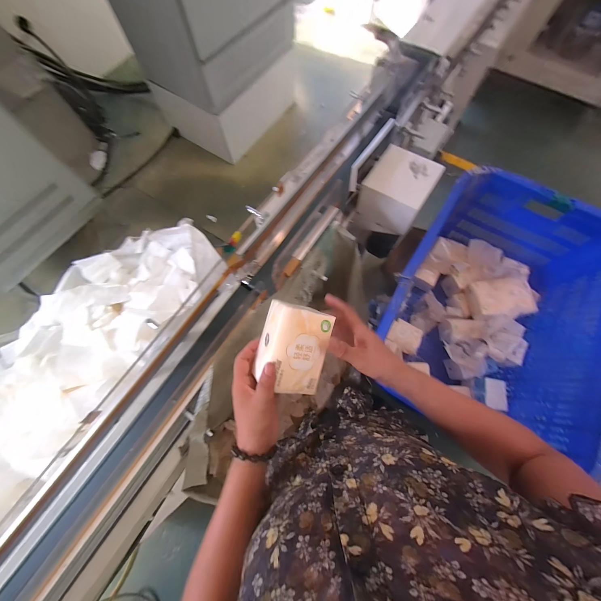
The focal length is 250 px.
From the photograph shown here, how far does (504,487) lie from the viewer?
0.725ft

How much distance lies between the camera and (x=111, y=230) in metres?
1.658

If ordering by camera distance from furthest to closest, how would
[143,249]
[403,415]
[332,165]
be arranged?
[143,249] → [332,165] → [403,415]

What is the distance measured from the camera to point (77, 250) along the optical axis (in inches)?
60.33

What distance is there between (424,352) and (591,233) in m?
0.566

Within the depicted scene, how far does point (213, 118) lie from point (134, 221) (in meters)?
0.859

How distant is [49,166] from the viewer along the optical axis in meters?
1.131

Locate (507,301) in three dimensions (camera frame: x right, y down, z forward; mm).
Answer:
(656, 4, 806)

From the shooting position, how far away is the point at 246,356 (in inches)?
15.35

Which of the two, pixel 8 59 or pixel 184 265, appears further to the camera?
pixel 8 59

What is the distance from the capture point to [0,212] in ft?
3.552

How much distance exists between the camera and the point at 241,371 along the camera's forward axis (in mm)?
369

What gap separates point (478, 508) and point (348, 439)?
0.522 feet

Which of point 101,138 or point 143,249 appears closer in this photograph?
point 143,249

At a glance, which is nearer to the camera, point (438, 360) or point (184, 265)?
point (438, 360)

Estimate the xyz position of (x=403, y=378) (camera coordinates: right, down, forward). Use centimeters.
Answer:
(14.2, 10.7, 35.0)

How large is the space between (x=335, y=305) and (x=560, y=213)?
778 millimetres

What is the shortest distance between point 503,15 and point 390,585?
1.762 meters

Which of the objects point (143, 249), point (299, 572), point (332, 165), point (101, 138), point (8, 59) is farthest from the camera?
point (101, 138)

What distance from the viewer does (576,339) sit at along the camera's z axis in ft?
2.299

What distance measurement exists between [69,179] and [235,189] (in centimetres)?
84.2

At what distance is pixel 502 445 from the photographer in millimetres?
323

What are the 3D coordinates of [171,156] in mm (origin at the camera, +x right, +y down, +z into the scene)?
(-916, -1023, 1810)
